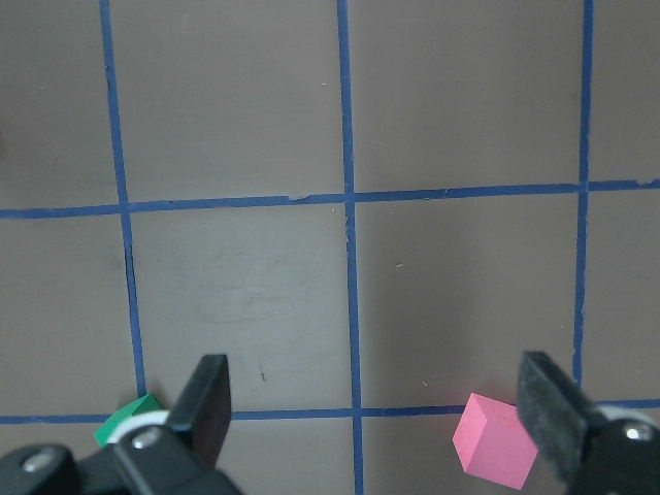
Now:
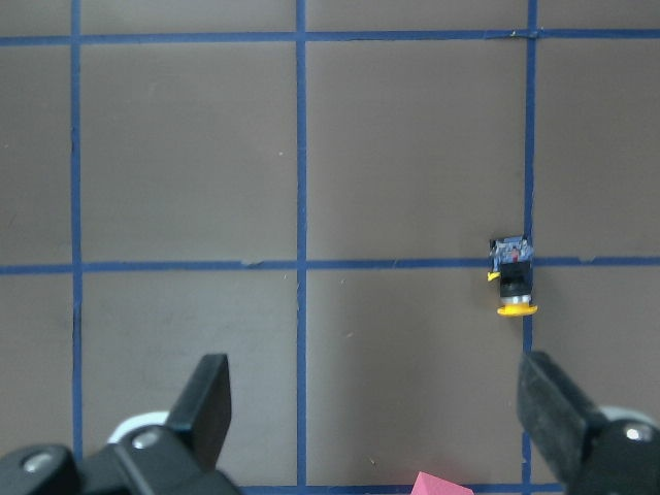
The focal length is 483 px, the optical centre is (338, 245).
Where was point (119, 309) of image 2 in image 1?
[170, 248]
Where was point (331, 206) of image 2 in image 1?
[378, 135]
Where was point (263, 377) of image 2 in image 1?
[315, 309]
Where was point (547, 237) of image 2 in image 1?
[603, 161]
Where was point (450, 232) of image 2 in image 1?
[501, 158]
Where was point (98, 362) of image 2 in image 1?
[154, 300]
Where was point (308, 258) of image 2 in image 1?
[356, 191]
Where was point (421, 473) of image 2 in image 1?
[473, 394]
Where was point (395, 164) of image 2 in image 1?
[444, 88]
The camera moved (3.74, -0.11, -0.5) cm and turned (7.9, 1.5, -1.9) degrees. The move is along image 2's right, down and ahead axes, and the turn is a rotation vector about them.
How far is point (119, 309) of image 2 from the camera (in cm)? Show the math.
Match in image 1: (170, 248)
Lens distortion: small
Without the rotation = (170, 248) rotated by (-7.9, -1.5, 1.9) degrees = (153, 309)
Parallax in x = 153 - 119 = 34 px
Pixels from centre = 153 - 338 = -185 px
Depth = (focal length · move right - pixels from centre · move ahead) / parallax = (483 · 3.74 - (-185) · (-0.5)) / 34 = (1806.42 - 92.5) / 34 = 1713.92 / 34 = 50.4 cm
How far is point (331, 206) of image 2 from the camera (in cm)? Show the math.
Match in image 1: (378, 135)
Lens distortion: small
Without the rotation = (378, 135) rotated by (-7.9, -1.5, 1.9) degrees = (367, 205)
Parallax in x = 367 - 331 = 36 px
Pixels from centre = 367 - 338 = 29 px
Depth = (focal length · move right - pixels from centre · move ahead) / parallax = (483 · 3.74 - 29 · (-0.5)) / 36 = (1806.42 - (-14.5)) / 36 = 1820.92 / 36 = 50.6 cm
